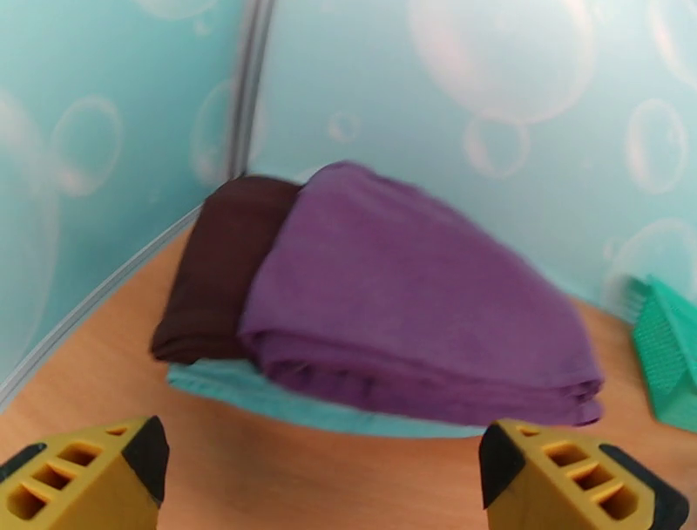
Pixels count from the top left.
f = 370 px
Which has the larger depth value, the brown cloth seen at (x=226, y=253) or point (x=123, y=262)? Return JSON.
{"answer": "point (x=123, y=262)"}
Compute the depth of point (x=467, y=214) in camera coordinates. Use mm. Return JSON.
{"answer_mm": 536}
What's the depth of point (x=314, y=41) in this frame, in mm? Return JSON.
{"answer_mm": 469}
I want to know how far point (x=230, y=231) is from the camera. Use mm. Return JSON.
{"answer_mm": 317}
